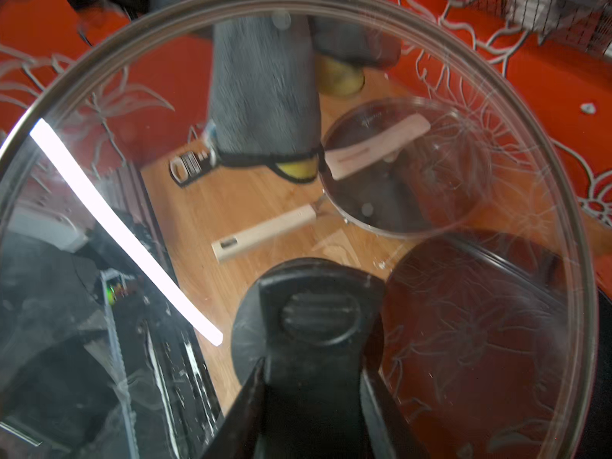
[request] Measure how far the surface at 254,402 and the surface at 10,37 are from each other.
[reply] 76.4 centimetres
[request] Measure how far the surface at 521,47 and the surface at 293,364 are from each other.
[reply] 63.2 centimetres
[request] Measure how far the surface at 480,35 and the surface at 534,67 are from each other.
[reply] 11.6 centimetres
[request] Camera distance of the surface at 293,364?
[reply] 8.0 centimetres
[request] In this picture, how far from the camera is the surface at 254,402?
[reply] 7.3 centimetres
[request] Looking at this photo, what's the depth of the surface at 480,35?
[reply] 48.3 centimetres
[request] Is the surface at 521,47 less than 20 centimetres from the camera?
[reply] no
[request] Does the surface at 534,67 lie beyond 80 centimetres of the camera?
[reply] no
